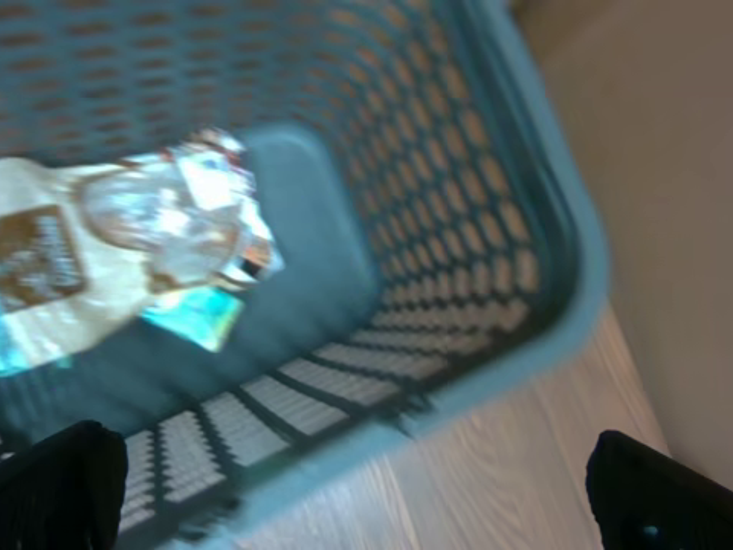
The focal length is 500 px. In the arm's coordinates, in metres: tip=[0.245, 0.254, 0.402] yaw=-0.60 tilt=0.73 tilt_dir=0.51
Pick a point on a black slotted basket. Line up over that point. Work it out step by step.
Black slotted basket: at (432, 298)
Spot straight below the gripper: (192, 386)
Error right in the image ~ 0.184 m
Error up in the image ~ 0.077 m
Image right, in the arm's axes = (cos(yaw), sin(yaw)) = (cos(-0.60), sin(-0.60)) = (0.825, -0.565)
Image up, in the arm's axes = (-sin(yaw), cos(yaw)) = (0.565, 0.825)
Move = error right * image right + error up * image up = 0.184 * (0.825, -0.565) + 0.077 * (0.565, 0.825) = (0.195, -0.040) m
Goal = tip + move = (0.245, 0.254) + (0.195, -0.040) = (0.440, 0.214) m
Distance to move = sqrt(0.195**2 + (-0.040)**2) = 0.199 m
Already lined up (within 0.02 m)? 0.199 >= 0.02, so no
